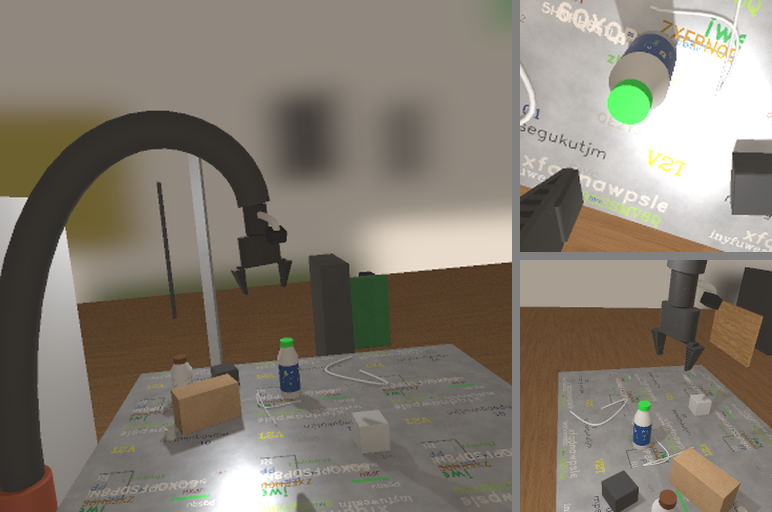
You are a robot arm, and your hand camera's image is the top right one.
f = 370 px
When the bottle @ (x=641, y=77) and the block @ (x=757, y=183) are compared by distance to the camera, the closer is the bottle.
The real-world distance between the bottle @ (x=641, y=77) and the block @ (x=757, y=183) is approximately 7 inches.
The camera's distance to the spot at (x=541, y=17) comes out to 15 inches.
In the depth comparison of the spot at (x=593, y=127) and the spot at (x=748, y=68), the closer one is the spot at (x=748, y=68).
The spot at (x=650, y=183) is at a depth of 18 inches.
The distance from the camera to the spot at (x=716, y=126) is 16 inches.
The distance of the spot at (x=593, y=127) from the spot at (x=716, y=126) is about 5 inches.
